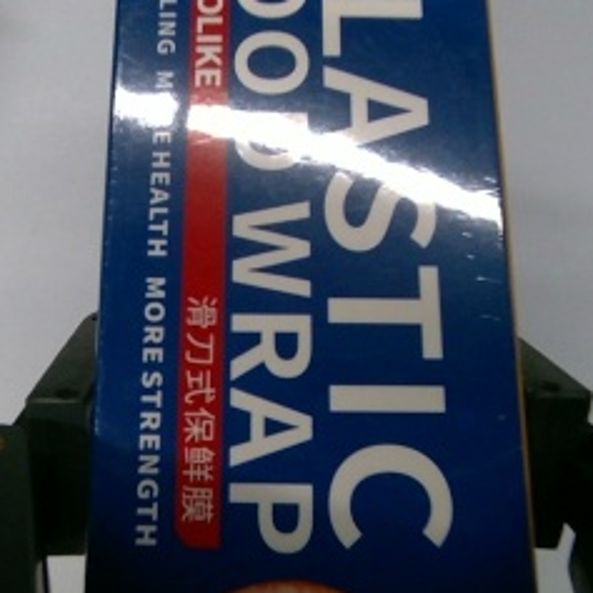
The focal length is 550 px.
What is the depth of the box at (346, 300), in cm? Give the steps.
Actual size ≈ 5.2 cm
Opposite edges: (103, 300), (511, 300)
Size in pixels = 511 - 103 = 408 px
Distance from the camera = focal length × actual size / size in pixels = 550 × 5.2 / 408 = 7.0 cm
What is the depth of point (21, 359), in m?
0.239
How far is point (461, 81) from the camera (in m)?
0.074
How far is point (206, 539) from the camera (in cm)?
6.5
